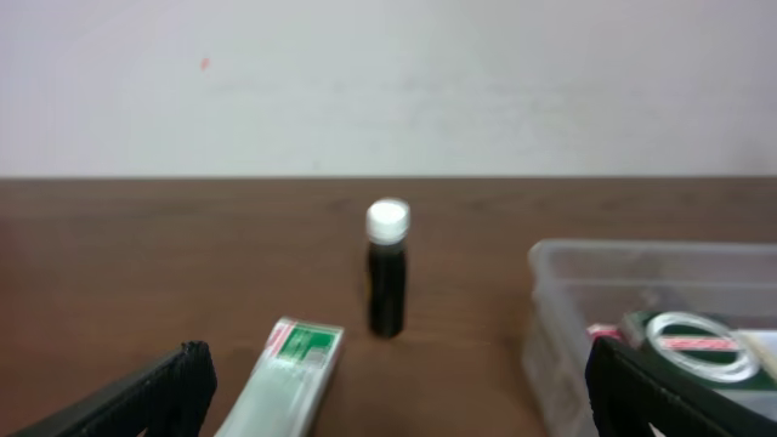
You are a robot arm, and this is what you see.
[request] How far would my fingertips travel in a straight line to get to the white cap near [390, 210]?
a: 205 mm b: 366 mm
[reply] a
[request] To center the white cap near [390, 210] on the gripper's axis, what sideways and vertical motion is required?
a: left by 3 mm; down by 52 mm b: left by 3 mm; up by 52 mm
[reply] a
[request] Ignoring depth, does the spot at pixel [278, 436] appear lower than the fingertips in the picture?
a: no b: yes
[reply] b
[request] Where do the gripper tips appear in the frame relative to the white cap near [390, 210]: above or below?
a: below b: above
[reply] a
